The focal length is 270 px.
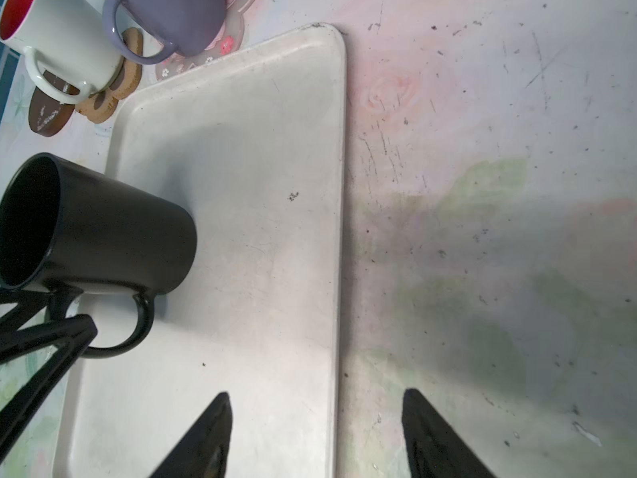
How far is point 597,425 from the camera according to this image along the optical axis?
125 millimetres

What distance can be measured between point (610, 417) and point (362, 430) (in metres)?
0.12

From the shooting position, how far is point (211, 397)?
0.662 feet

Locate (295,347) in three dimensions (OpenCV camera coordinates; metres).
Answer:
(-0.016, 0.070, 0.184)

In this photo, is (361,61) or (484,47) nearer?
(484,47)

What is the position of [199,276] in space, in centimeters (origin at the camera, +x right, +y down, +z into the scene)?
(-10.2, 3.1, 22.9)

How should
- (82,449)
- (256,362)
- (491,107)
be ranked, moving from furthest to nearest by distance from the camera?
(82,449) → (256,362) → (491,107)

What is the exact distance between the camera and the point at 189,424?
20.4 centimetres

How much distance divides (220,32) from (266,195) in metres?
0.19

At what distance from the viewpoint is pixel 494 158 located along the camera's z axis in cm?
16.5

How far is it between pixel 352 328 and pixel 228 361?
10.0 cm

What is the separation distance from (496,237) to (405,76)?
119 mm

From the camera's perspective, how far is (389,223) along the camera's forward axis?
7.05 inches

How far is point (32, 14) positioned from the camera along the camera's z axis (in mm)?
258

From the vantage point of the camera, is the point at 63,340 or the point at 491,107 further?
the point at 491,107

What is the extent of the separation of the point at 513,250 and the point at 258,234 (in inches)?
6.54

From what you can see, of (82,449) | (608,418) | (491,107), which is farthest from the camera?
(82,449)

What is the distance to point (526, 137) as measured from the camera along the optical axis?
161mm

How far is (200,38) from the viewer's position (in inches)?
10.84

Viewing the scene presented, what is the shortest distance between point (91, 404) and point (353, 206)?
11.92 inches

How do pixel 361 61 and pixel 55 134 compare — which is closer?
pixel 361 61

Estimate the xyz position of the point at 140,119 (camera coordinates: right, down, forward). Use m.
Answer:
(-0.204, -0.127, 0.311)

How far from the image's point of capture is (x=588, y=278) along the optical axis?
0.452 ft
